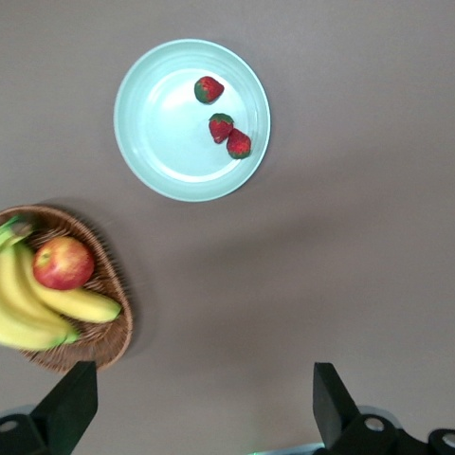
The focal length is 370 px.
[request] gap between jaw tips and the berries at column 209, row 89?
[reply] 36.7 cm.
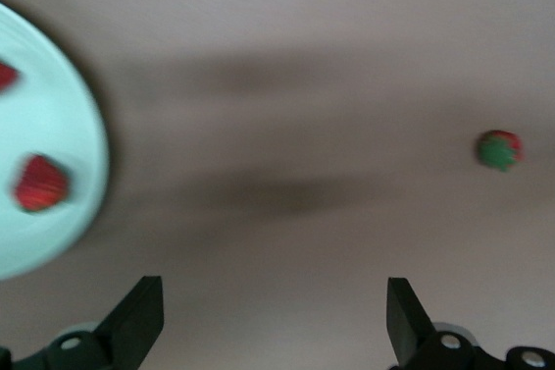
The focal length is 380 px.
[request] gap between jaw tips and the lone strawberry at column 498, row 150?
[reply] 22.6 cm.
